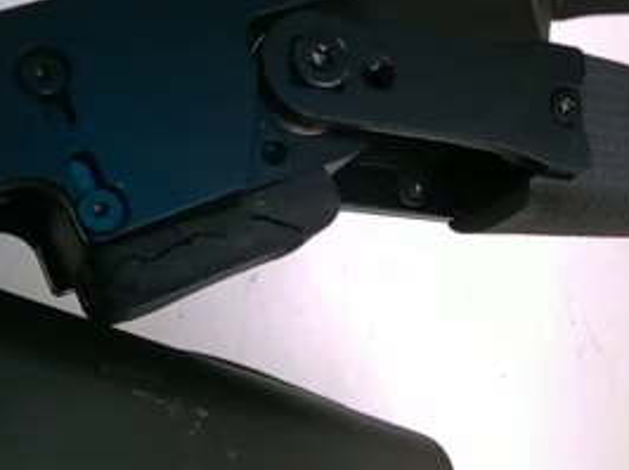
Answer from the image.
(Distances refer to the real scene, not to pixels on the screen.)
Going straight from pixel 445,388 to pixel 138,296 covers 0.225m.
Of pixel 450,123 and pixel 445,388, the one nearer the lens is pixel 450,123.
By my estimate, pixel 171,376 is 0.073m from the camera.
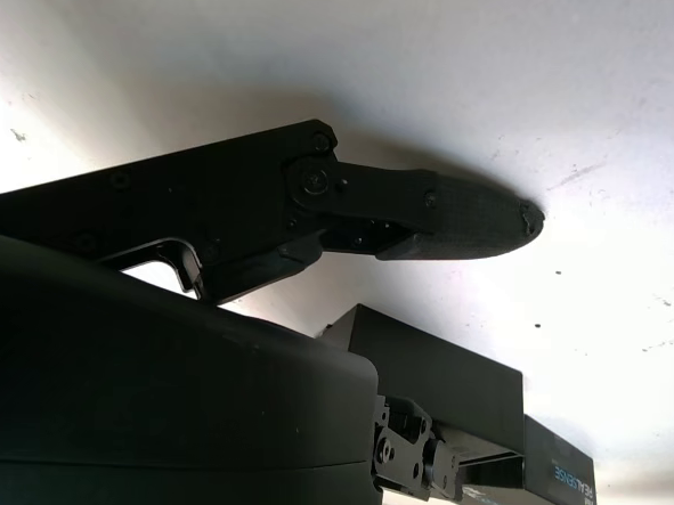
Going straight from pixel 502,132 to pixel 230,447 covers 0.082m.
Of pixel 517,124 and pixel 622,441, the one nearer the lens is pixel 517,124.
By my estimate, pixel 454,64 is 0.089m from the camera.
